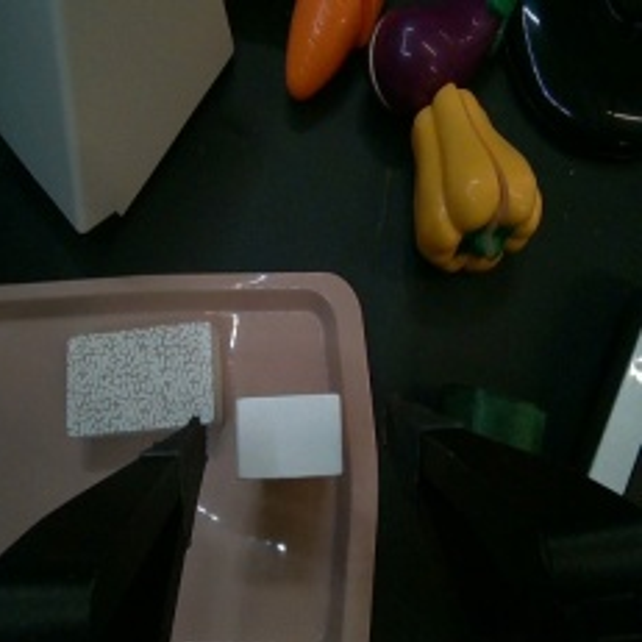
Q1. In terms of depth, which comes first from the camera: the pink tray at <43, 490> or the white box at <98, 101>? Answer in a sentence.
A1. Comparing how far the pink tray at <43, 490> and the white box at <98, 101> are from the camera, the nearer is the white box.

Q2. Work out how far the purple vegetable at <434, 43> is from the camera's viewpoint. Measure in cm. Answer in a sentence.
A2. From the viewpoint of this photo, the purple vegetable at <434, 43> is 17.9 cm away.

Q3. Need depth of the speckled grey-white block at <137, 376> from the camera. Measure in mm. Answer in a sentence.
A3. The speckled grey-white block at <137, 376> appears at a camera distance of 180 mm.

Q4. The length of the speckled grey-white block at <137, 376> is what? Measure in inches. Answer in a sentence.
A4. The estimated length of the speckled grey-white block at <137, 376> is 2.4 in.

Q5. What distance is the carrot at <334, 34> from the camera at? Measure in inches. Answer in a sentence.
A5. The camera sees the carrot at <334, 34> at a depth of 7.5 in.

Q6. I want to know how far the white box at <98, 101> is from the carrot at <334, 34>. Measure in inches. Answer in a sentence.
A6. distance from the white box at <98, 101> to the carrot at <334, 34> is roughly 4.0 in

